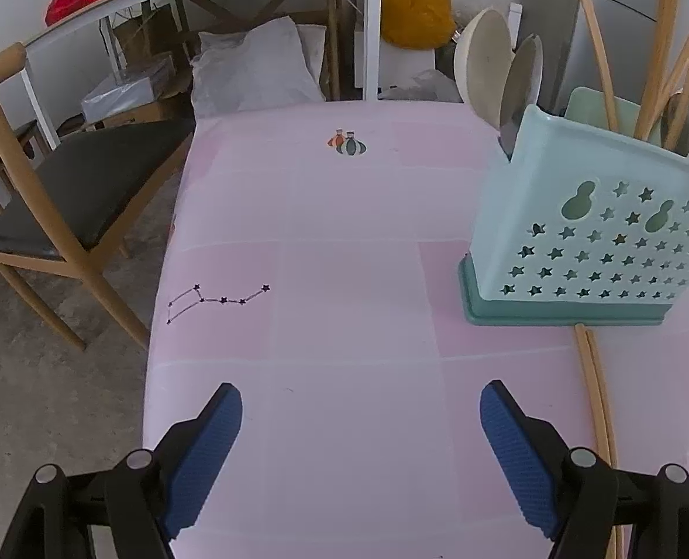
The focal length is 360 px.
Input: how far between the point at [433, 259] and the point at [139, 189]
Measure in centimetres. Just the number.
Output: 45.8
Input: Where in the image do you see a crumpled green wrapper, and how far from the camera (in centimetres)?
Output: Not found.
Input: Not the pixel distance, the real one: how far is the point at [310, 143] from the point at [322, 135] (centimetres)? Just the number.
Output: 2.1
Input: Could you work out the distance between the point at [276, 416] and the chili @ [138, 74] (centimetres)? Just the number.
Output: No chili visible.
